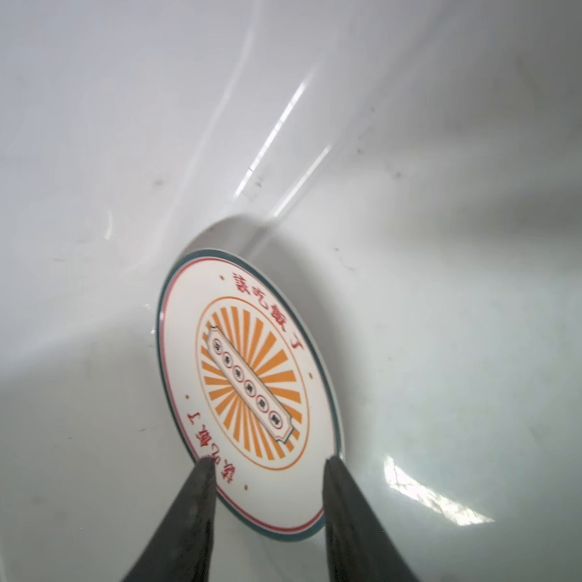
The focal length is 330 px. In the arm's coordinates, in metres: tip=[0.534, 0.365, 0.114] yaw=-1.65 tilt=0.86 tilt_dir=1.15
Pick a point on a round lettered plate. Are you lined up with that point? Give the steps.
Round lettered plate: pixel (243, 370)
Where the gripper would land if lowered straight down: (395, 379)
Gap right in the image ≈ -0.095 m
Gap up in the image ≈ -0.026 m, ignoring height (the point only appears above the landing spot because of the viewpoint)
Image right, in the arm's axes = (cos(yaw), sin(yaw)) = (cos(-1.65), sin(-1.65)) = (-0.079, -0.997)
Image up, in the arm's axes = (-sin(yaw), cos(yaw)) = (0.997, -0.079)
Move = gap right × image right + gap up × image up = -0.095 × (-0.079, -0.997) + (-0.026) × (0.997, -0.079) = (-0.018, 0.097) m
Goal = tip + move = (0.534, 0.365) + (-0.018, 0.097) = (0.516, 0.462) m
Length of the move = √((-0.018)² + 0.097²) = 0.099 m
Lined up (within 0.02 m)? 0.099 ≥ 0.02, so no
